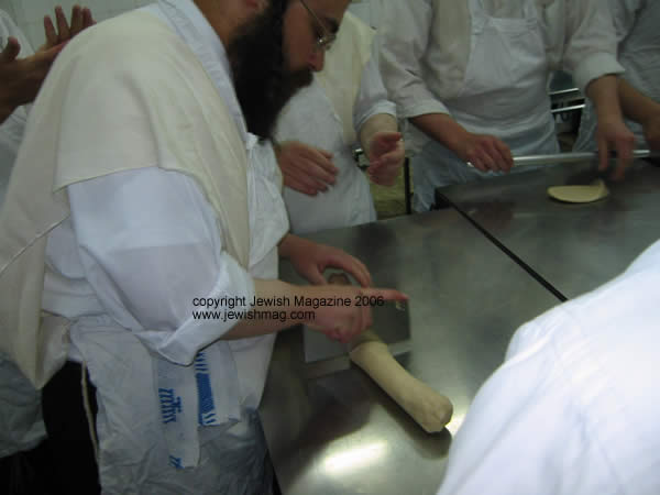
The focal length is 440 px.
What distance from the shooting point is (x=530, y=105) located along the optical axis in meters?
1.62

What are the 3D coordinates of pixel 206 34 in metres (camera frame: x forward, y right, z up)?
(0.73, -0.21, 0.35)

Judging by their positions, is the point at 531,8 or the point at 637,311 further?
the point at 531,8

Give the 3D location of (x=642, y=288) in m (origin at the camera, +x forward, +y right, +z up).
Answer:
(0.33, 0.23, -0.03)

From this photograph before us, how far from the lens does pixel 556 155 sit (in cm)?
140

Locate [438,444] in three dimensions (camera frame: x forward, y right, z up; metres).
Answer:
(0.65, 0.16, -0.29)

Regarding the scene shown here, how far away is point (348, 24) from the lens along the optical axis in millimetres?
1395

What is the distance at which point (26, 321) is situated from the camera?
0.68 metres

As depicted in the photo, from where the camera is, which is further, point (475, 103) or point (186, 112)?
point (475, 103)

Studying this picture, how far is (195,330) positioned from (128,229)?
0.17m

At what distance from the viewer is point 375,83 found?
4.72 feet

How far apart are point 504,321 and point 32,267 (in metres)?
0.83

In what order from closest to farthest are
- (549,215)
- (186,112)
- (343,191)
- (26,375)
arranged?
(186,112), (26,375), (549,215), (343,191)

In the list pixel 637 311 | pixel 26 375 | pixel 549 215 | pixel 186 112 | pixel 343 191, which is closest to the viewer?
pixel 637 311

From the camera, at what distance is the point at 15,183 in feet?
2.04

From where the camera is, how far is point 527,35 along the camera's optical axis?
1.49m

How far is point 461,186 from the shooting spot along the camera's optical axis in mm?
1456

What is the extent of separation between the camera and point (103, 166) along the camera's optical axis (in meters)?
0.53

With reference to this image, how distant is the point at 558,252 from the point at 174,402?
924 mm

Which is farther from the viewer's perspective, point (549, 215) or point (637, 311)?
point (549, 215)

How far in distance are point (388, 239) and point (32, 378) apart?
85 centimetres

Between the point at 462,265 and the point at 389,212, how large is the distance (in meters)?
2.23

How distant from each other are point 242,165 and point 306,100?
0.71 metres
